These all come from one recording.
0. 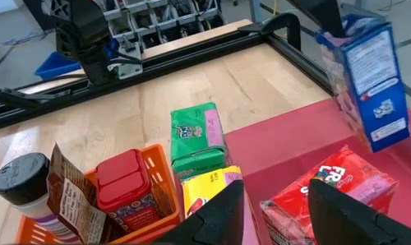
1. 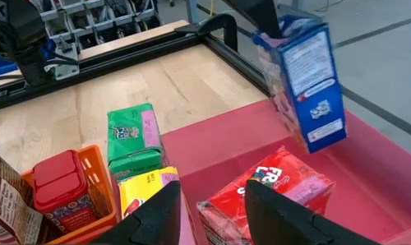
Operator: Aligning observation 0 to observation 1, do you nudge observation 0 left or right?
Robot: Left.
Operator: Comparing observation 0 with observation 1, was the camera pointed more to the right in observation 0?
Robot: No.
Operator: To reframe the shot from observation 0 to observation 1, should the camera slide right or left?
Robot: Right.
